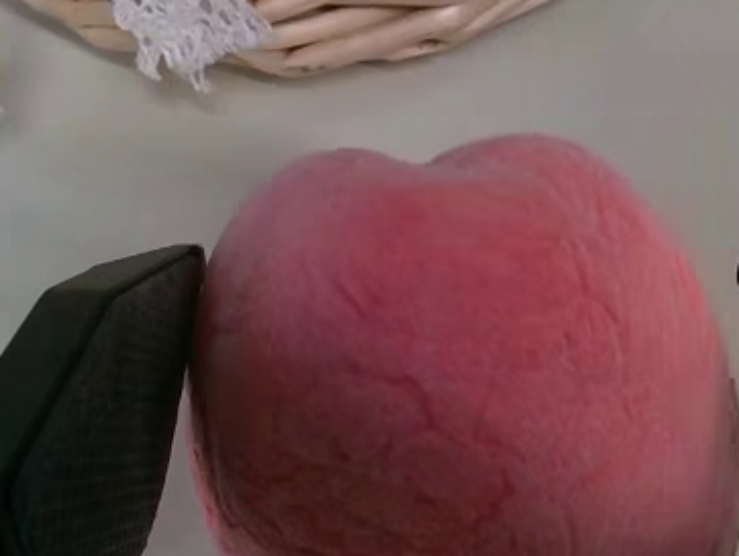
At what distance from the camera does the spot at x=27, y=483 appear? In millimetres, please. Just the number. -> 62
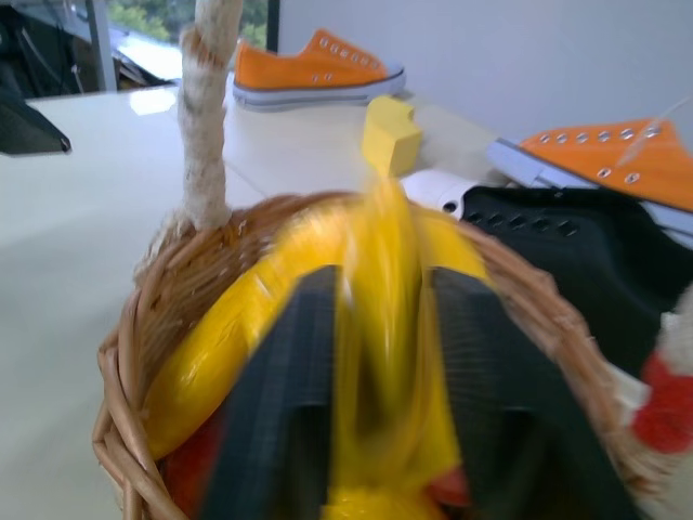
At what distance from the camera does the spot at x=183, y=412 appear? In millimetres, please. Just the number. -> 167
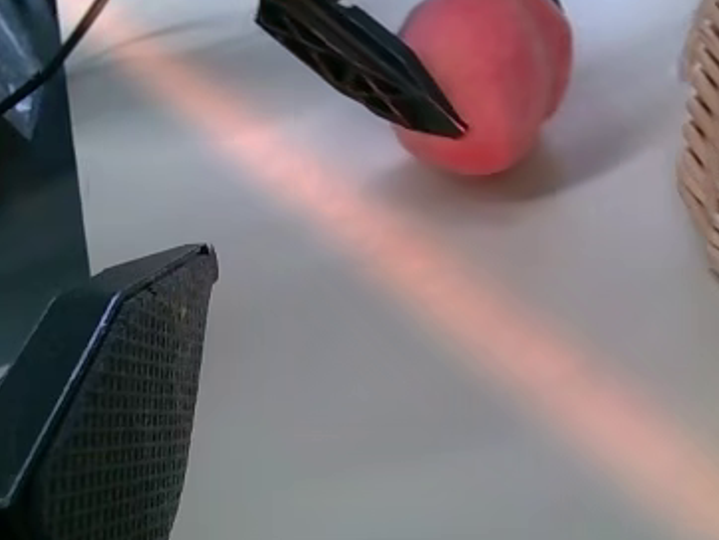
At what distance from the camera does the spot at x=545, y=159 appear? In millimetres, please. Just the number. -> 280
